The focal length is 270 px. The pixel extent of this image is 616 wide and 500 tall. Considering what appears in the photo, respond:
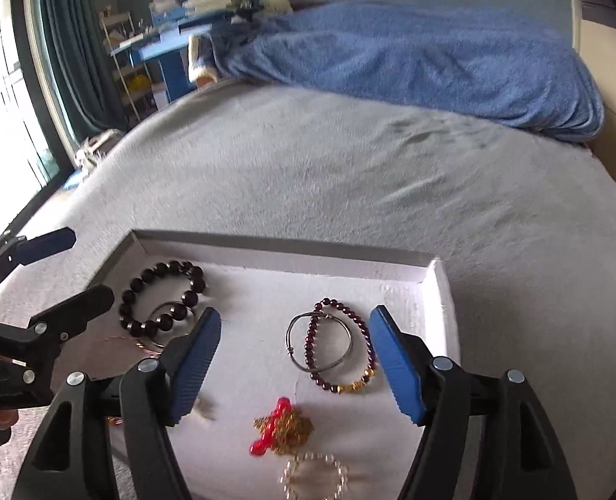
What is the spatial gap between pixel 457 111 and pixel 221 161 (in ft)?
2.004

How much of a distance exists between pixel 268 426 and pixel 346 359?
71mm

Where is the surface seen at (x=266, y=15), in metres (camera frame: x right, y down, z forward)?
(-0.198, -1.248, 1.013)

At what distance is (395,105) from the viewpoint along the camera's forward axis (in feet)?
1.928

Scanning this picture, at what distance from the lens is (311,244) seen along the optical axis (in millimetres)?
207

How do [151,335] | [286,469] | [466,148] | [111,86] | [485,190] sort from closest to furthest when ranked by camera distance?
[286,469] < [151,335] < [485,190] < [466,148] < [111,86]

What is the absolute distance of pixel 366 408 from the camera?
5.86 inches

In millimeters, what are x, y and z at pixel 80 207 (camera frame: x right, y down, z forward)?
(-389, -73, 334)

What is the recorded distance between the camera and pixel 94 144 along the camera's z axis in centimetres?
115.9

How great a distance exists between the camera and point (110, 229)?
0.296 m

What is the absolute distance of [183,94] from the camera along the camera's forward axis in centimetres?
149.1

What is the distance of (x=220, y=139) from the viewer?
454 millimetres

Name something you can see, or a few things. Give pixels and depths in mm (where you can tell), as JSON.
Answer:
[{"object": "grey bed", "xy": [340, 169], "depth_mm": 349}, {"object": "dark red bead bracelet", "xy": [342, 345]}, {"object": "pearl ring bracelet", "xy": [314, 478]}, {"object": "shallow white tray", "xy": [283, 260], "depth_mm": 221}, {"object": "silver bangle", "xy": [318, 343]}]

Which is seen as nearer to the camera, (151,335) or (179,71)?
(151,335)

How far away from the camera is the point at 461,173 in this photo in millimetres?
335

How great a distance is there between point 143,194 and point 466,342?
0.439 m

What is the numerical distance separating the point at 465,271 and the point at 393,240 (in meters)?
0.079

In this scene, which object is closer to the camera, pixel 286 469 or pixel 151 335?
pixel 286 469
